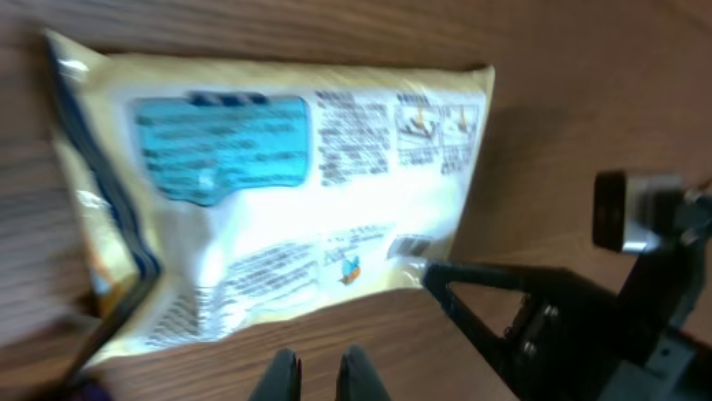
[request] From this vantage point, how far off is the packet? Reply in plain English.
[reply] It's about 15.5 cm away.
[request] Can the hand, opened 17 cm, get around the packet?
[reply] yes
